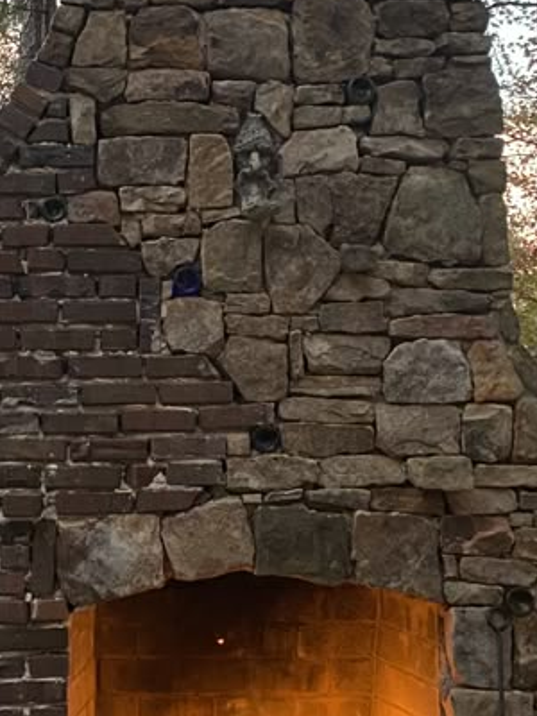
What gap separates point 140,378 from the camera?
4579 millimetres

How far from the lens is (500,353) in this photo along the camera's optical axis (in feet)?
15.7

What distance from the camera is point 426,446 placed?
15.5 ft

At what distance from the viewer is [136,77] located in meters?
4.67

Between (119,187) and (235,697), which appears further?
(235,697)

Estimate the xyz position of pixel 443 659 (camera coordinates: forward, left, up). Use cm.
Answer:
(484, -66, -116)

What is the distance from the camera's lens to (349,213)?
15.6 feet

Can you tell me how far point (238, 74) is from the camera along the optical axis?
15.5 ft

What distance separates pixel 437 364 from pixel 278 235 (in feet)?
2.58

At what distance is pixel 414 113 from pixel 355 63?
12.0 inches

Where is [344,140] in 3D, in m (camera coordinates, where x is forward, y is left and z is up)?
(4.78, -0.29, 0.85)

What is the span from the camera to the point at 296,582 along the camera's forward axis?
231 inches

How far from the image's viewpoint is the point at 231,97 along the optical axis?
4.73 meters

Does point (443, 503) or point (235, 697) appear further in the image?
point (235, 697)

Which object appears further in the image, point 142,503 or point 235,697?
point 235,697

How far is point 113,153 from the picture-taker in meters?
4.64

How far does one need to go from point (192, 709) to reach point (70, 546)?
67.0 inches

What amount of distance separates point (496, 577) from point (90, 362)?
1.73 m

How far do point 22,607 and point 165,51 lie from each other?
2.20 meters

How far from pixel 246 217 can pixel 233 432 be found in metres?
0.83

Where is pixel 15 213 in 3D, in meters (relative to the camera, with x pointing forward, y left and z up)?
(4.58, 0.97, 0.56)
